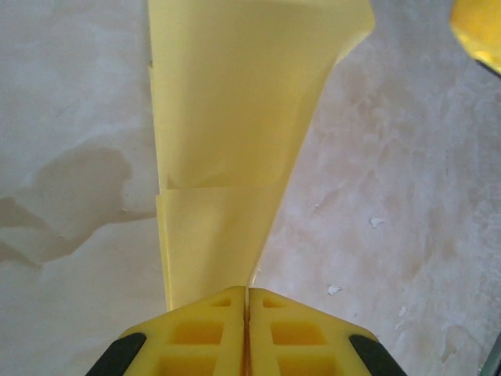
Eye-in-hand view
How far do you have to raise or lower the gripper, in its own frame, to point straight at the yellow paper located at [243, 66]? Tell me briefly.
Shift 6.2 centimetres up.
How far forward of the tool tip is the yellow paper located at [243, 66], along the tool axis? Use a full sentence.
Moving straight along its axis, the tool tip reaches the level of the yellow paper located at [243, 66] after 6.4 centimetres.
